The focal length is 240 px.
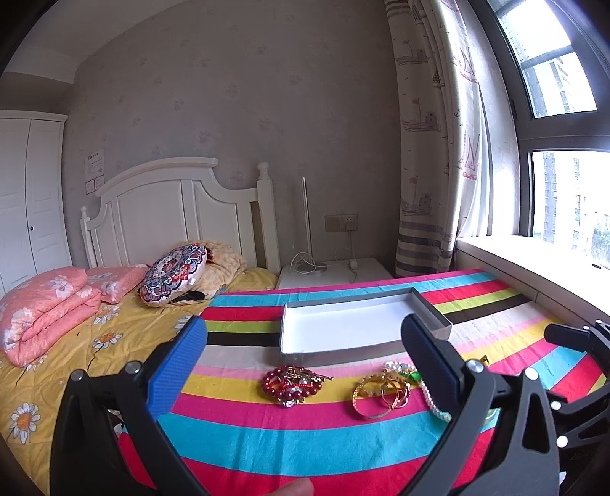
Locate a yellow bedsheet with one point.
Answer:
(76, 343)

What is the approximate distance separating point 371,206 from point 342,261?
13.28 inches

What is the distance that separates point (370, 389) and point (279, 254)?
1054 millimetres

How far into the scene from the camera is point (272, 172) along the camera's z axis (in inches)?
46.63

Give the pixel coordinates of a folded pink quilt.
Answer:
[45,301]

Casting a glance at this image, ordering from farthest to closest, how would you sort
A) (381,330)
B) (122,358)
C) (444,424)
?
(122,358)
(381,330)
(444,424)

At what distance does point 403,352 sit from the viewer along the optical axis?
338 millimetres

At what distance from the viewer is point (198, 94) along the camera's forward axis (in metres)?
1.067

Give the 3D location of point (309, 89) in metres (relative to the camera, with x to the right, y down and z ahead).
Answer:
(0.029, -0.884, 1.065)

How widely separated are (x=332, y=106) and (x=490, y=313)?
1182 mm

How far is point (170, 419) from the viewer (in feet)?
0.733

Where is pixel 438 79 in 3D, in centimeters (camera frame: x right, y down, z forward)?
(54.7, -70.1, 64.4)

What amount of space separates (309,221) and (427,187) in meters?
0.628

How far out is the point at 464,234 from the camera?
73.4 centimetres

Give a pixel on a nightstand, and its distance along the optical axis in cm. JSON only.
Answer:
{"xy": [336, 267], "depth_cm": 119.2}

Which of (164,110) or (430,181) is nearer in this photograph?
(430,181)

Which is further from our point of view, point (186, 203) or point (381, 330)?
point (186, 203)

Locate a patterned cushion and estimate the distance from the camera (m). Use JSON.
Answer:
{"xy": [175, 275], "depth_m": 0.859}

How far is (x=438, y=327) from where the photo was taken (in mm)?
370

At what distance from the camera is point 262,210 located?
1.193 meters

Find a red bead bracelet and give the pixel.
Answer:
(291, 384)

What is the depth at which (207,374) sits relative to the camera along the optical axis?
32.4 cm

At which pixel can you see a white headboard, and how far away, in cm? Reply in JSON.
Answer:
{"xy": [171, 213], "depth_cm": 120.7}
